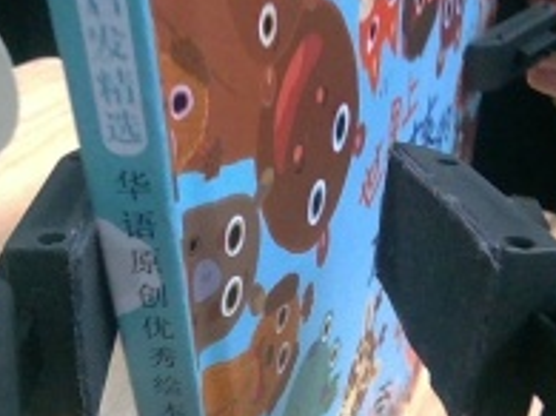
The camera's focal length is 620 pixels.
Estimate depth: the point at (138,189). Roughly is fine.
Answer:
Looking through the camera, the point at (138,189) is about 68 millimeters away.
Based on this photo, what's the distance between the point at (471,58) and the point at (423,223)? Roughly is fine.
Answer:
A straight line from the point at (471,58) to the point at (423,223) would be 173 millimeters long.
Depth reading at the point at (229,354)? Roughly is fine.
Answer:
In this image, the depth of the point at (229,354) is roughly 88 millimeters.
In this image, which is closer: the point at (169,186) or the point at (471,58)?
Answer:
In this photo, of the point at (169,186) and the point at (471,58), the one closer to the camera is the point at (169,186).
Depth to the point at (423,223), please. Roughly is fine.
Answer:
The point at (423,223) has a depth from the camera of 93 millimeters.
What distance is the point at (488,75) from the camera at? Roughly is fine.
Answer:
The camera sees the point at (488,75) at a depth of 253 millimeters.
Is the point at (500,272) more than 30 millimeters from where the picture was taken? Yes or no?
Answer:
yes
